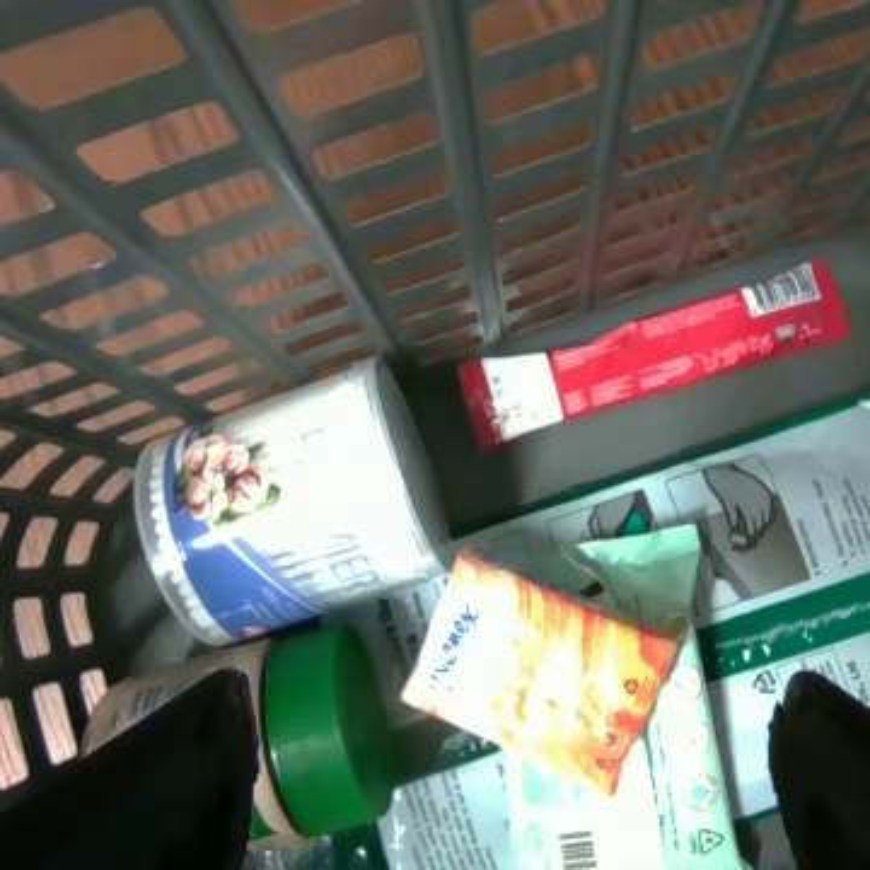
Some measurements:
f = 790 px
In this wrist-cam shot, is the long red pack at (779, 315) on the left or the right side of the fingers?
right
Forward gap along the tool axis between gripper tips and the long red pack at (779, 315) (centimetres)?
23.3 centimetres
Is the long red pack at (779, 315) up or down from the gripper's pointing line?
down
